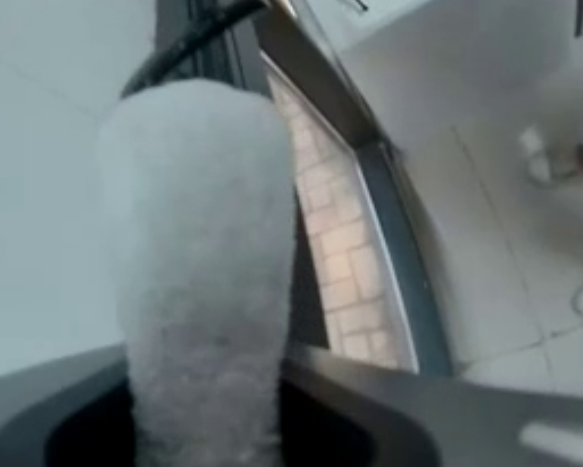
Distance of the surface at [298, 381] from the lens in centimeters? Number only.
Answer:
8.9
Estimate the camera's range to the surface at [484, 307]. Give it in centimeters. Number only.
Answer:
88.6
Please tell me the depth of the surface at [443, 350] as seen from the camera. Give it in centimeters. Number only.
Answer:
83.3
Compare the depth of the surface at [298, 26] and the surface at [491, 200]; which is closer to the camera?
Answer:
surface at [298, 26]
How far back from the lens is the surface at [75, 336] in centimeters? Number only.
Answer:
15.5
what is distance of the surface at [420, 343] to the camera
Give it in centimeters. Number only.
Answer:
82.2
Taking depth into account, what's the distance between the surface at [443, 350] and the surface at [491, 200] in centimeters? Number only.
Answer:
41.5
